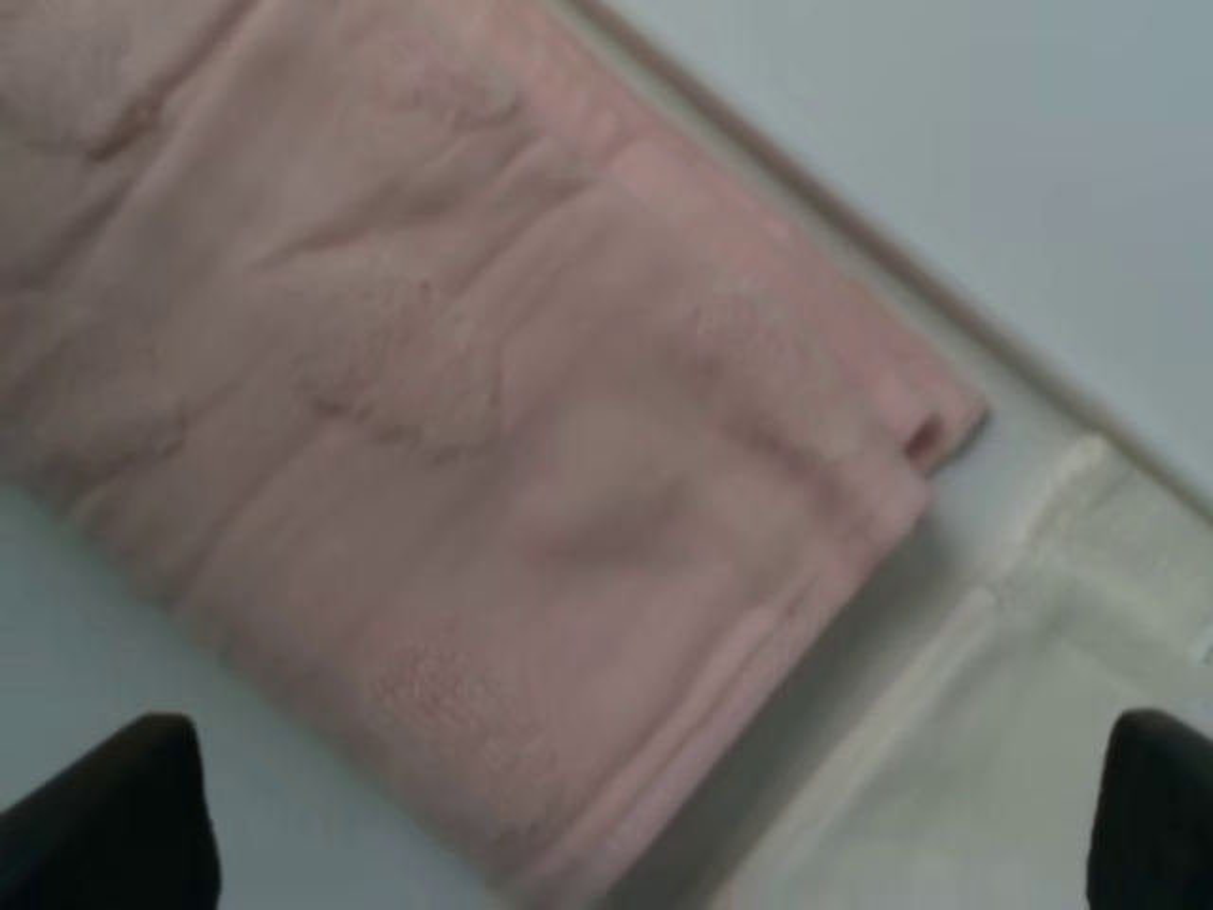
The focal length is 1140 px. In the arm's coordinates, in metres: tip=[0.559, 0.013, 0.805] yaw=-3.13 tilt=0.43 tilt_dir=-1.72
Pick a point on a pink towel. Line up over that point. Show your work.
Pink towel: at (512, 473)
Where the gripper would land: (595, 650)
Error right in the picture ≈ -0.015 m
Error up in the picture ≈ 0.032 m
Picture right, in the arm's axes = (cos(yaw), sin(yaw)) = (cos(-3.13), sin(-3.13)) = (-1.000, -0.012)
Picture up, in the arm's axes = (-sin(yaw), cos(yaw)) = (0.012, -1.000)
Move = error right × picture right + error up × picture up = -0.015 × (-1.000, -0.012) + 0.032 × (0.012, -1.000) = (0.015, -0.032) m
Target = tip + move = (0.559, 0.013) + (0.015, -0.032) = (0.574, -0.019) m
Length of the move = √(0.015² + (-0.032)²) = 0.035 m
Lined up before the move (within 0.02 m)? 0.035 ≥ 0.02, so no
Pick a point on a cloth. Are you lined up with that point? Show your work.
Cloth: at (958, 797)
Where the gripper would land: (595, 650)
Error right in the picture ≈ 0.068 m
Error up in the picture ≈ -0.029 m
Picture right, in the arm's axes = (cos(yaw), sin(yaw)) = (cos(-3.13), sin(-3.13)) = (-1.000, -0.012)
Picture up, in the arm's axes = (-sin(yaw), cos(yaw)) = (0.012, -1.000)
Move = error right × picture right + error up × picture up = 0.068 × (-1.000, -0.012) + (-0.029) × (0.012, -1.000) = (-0.068, 0.028) m
Target = tip + move = (0.559, 0.013) + (-0.068, 0.028) = (0.491, 0.041) m
Length of the move = √((-0.068)² + 0.028²) = 0.074 m
Lined up (within 0.02 m)? 0.074 ≥ 0.02, so no
